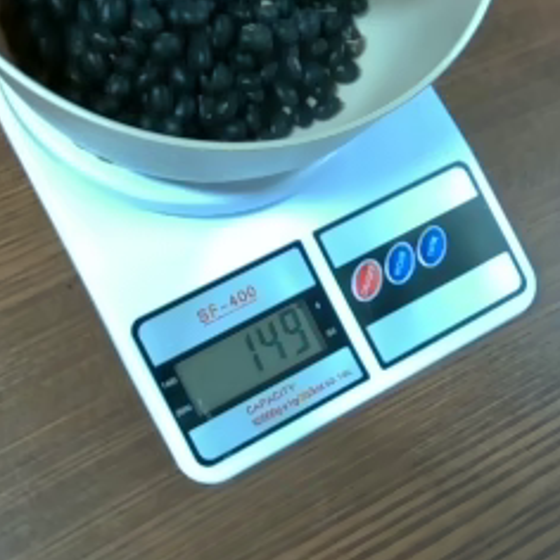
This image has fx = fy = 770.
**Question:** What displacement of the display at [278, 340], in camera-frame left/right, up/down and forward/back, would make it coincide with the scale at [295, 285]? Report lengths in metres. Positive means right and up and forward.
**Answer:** [0.006, 0.019, 0.003]

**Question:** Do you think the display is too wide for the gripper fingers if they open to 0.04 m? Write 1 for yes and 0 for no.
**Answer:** 0

